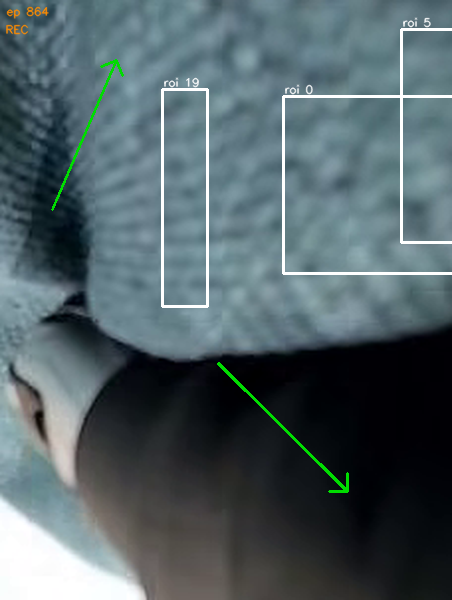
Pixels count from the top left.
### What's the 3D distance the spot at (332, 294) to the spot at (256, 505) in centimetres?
2 centimeters

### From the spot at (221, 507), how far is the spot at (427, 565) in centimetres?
2 centimeters

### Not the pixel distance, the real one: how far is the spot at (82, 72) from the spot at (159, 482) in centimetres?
5 centimeters

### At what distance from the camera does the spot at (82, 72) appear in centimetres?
7 centimeters

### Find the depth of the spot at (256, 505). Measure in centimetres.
7 centimeters

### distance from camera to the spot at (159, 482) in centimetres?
7 centimeters

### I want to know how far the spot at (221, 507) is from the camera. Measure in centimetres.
7 centimeters

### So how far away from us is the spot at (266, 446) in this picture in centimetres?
7 centimeters

